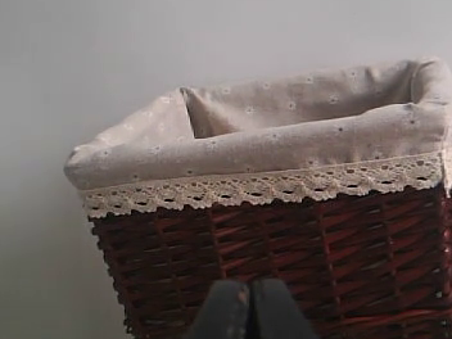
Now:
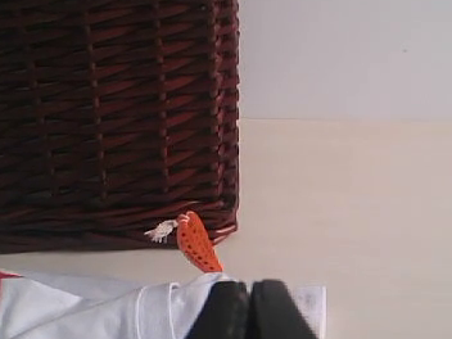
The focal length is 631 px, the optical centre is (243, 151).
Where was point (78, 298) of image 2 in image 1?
out of view
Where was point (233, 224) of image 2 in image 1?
out of view
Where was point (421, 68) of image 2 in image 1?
out of view
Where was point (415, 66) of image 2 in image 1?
out of view
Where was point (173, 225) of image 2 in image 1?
out of view
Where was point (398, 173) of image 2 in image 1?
out of view
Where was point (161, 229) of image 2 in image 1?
out of view
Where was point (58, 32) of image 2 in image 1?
out of view
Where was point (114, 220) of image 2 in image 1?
out of view
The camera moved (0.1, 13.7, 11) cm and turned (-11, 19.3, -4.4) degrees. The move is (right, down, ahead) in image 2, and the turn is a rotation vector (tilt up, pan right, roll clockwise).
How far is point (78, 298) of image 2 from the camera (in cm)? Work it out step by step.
In image 1: out of view, so can't triangulate
Depth: about 42.6 cm
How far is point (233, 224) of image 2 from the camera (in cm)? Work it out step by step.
In image 1: out of view, so can't triangulate
Depth: about 48.3 cm
